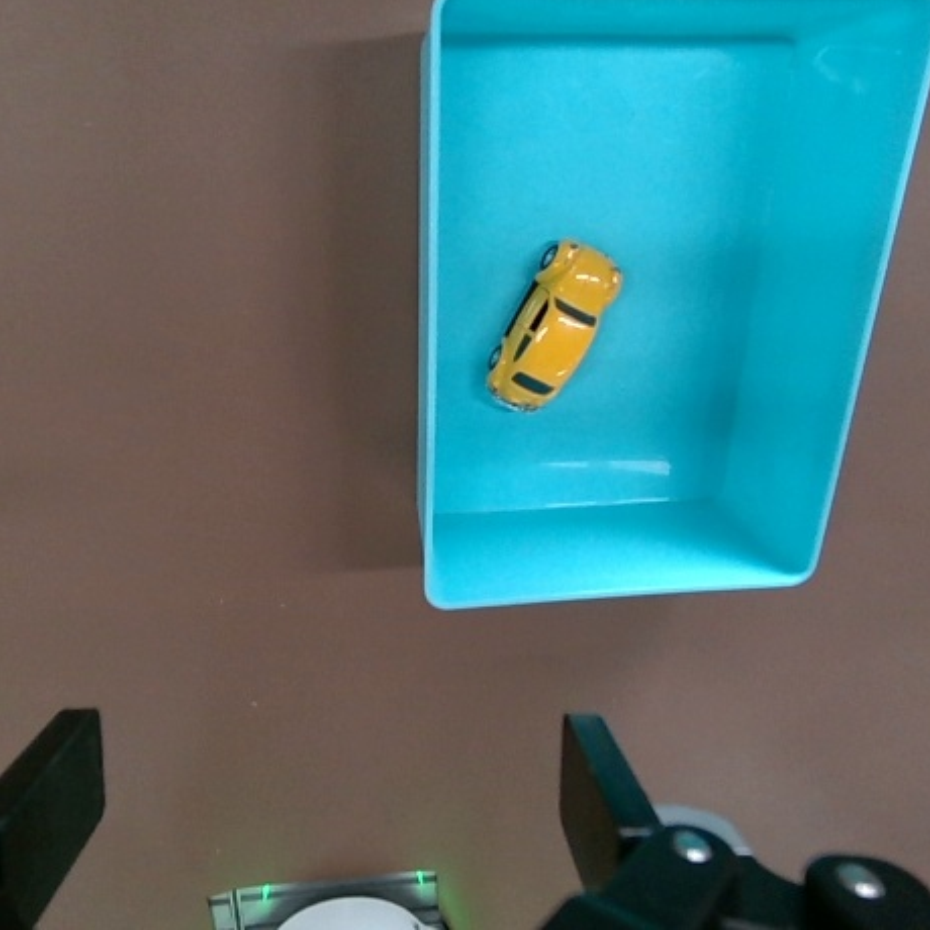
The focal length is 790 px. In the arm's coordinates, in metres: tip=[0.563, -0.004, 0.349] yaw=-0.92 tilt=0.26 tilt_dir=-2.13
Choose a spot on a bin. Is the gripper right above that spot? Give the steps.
Bin: pixel (708, 221)
Where the gripper would land: (314, 348)
Gap right in the image ≈ 0.248 m
Gap up in the image ≈ 0.073 m
Image right, in the arm's axes = (cos(yaw), sin(yaw)) = (cos(-0.92), sin(-0.92)) = (0.606, -0.796)
Image up, in the arm's axes = (-sin(yaw), cos(yaw)) = (0.796, 0.606)
Move = gap right × image right + gap up × image up = 0.248 × (0.606, -0.796) + 0.073 × (0.796, 0.606) = (0.208, -0.153) m
Goal = tip + move = (0.563, -0.004) + (0.208, -0.153) = (0.771, -0.157) m
Distance to move = √(0.208² + (-0.153)²) = 0.258 m
Lined up (within 0.02 m)? 0.258 ≥ 0.02, so no
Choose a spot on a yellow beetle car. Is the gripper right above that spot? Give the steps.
Yellow beetle car: pixel (556, 326)
Where the gripper would land: (314, 348)
Gap right in the image ≈ 0.143 m
Gap up in the image ≈ 0.017 m
Image right, in the arm's axes = (cos(yaw), sin(yaw)) = (cos(-0.92), sin(-0.92)) = (0.606, -0.796)
Image up, in the arm's axes = (-sin(yaw), cos(yaw)) = (0.796, 0.606)
Move = gap right × image right + gap up × image up = 0.143 × (0.606, -0.796) + 0.017 × (0.796, 0.606) = (0.100, -0.104) m
Goal = tip + move = (0.563, -0.004) + (0.100, -0.104) = (0.663, -0.108) m
Distance to move = √(0.100² + (-0.104)²) = 0.144 m
Lined up (within 0.02 m)? 0.144 ≥ 0.02, so no
